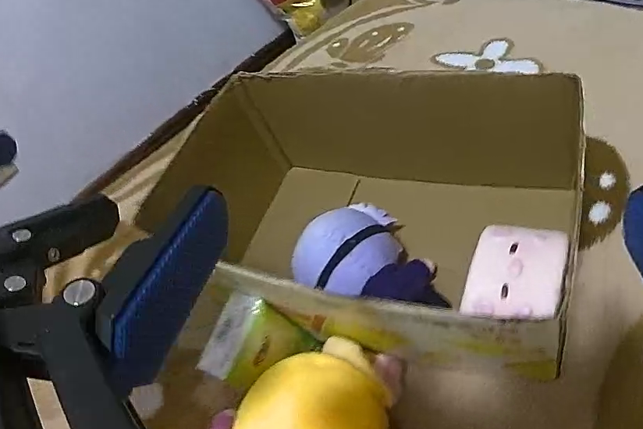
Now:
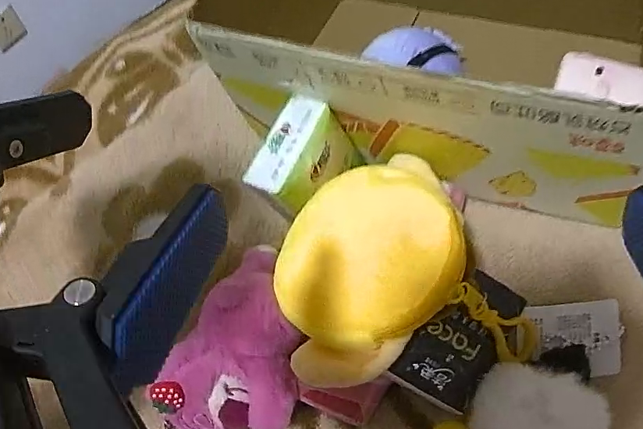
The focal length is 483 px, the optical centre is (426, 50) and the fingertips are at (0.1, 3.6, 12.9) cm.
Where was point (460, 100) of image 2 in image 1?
[366, 311]
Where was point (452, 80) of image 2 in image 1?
[362, 301]
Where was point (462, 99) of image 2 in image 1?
[367, 311]
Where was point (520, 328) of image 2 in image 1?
out of view
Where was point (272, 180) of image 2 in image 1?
[220, 369]
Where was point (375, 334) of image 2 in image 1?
out of view
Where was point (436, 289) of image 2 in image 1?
out of view
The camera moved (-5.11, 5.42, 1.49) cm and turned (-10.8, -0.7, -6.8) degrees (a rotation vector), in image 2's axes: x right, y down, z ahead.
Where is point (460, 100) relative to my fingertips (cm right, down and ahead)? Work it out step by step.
In image 1: (366, 311)
Lens distortion: too large to triangulate
Depth by eye ~ 19.7 cm
Right of the camera = (x - centre x) * depth / focal length = (460 - 426) * 19.7 / 483 = 1.4 cm
Down from the camera = (y - centre y) * depth / focal length = (100 - 50) * 19.7 / 483 = 2.0 cm
From the fingertips = (right, down, depth) - fingertips = (1.4, 2.0, 19.7) - (0.1, 3.6, 12.9) = (1.3, -1.6, 6.8) cm
Between the fingers? no
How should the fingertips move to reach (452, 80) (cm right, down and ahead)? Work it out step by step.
In image 1: (362, 301)
Lens distortion: too large to triangulate
Depth by eye ~ 18.8 cm
Right of the camera = (x - centre x) * depth / focal length = (452 - 426) * 18.8 / 483 = 1.0 cm
Down from the camera = (y - centre y) * depth / focal length = (80 - 50) * 18.8 / 483 = 1.2 cm
From the fingertips = (right, down, depth) - fingertips = (1.0, 1.2, 18.8) - (0.1, 3.6, 12.9) = (0.9, -2.4, 5.9) cm
Between the fingers? no
